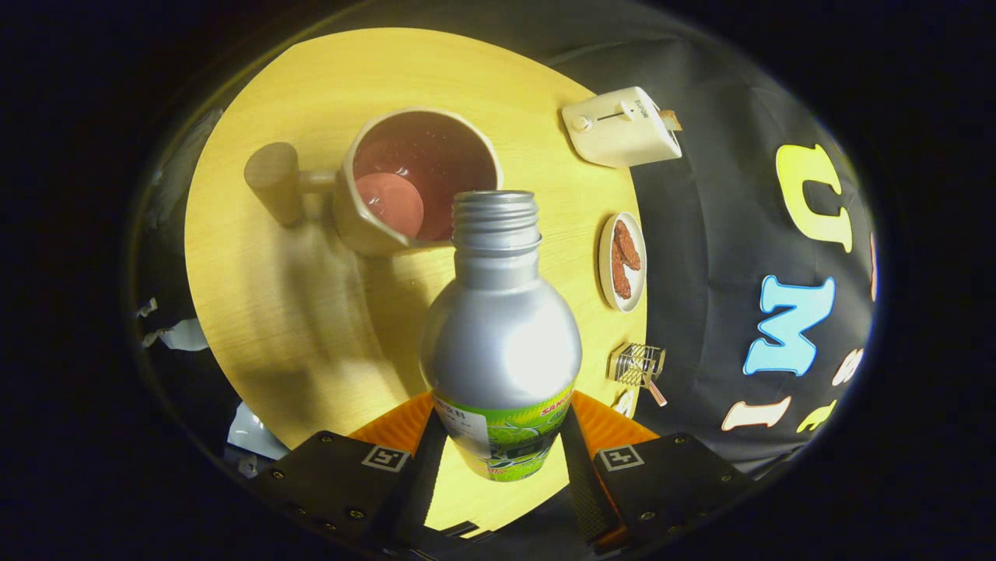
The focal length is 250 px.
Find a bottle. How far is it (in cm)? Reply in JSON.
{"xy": [499, 361], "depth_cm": 7.6}
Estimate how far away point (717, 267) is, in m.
0.488
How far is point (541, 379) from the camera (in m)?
0.079
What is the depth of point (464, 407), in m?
0.081
